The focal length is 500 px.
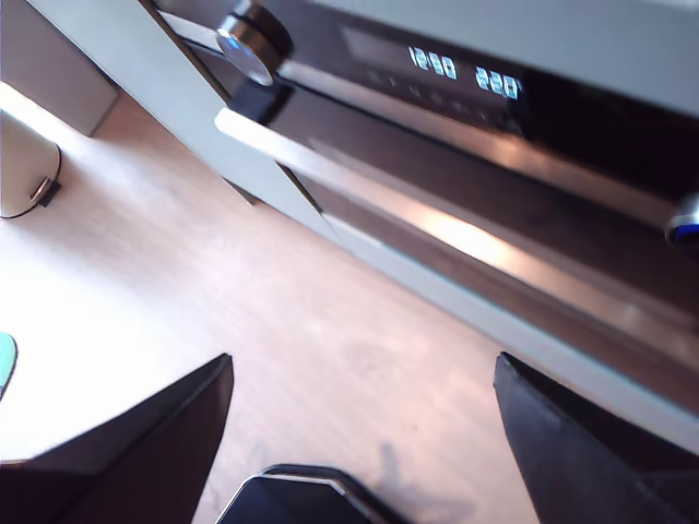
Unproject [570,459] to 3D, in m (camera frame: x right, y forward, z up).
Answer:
(0.041, 0.095, -0.037)

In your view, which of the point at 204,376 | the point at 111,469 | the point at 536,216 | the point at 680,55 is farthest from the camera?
the point at 536,216

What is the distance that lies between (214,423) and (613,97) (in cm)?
18.9

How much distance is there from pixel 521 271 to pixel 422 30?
0.582 ft

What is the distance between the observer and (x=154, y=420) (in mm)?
93

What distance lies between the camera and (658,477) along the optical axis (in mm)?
74

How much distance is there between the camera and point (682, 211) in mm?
238

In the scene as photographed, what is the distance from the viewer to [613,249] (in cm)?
31.6

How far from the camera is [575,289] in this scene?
322mm

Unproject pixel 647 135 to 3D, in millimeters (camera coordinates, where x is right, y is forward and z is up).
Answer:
(122, 209, 53)

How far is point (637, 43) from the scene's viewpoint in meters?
0.164

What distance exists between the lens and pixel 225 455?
0.942 metres

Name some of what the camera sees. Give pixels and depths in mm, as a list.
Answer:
- display (464, 72): 245 mm

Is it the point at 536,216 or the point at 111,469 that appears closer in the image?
the point at 111,469

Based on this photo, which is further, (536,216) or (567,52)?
(536,216)

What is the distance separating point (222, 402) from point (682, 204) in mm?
228

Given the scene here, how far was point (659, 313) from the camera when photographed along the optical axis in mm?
308

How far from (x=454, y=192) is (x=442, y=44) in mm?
152
